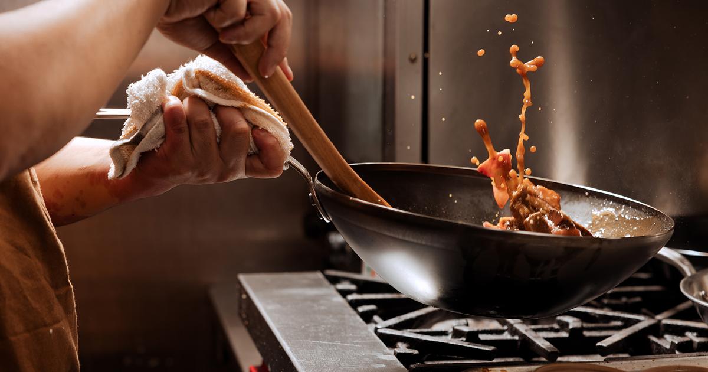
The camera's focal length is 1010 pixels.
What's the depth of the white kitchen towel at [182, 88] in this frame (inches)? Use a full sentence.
Along the camera's viewing axis, the white kitchen towel at [182, 88] is 39.8 in out.
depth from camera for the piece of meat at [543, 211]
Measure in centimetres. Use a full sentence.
The piece of meat at [543, 211] has a depth from the camera of 99.4 cm.
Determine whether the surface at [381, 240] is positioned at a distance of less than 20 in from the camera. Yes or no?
No.
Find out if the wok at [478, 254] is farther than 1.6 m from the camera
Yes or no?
No.
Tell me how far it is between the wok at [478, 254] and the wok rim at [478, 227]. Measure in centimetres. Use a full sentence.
The wok rim at [478, 227] lies at a distance from the wok at [478, 254] of about 2.5 cm.
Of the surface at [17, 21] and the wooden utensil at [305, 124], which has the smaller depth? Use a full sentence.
Of the surface at [17, 21] and the wooden utensil at [305, 124], the camera is closer to the surface at [17, 21].
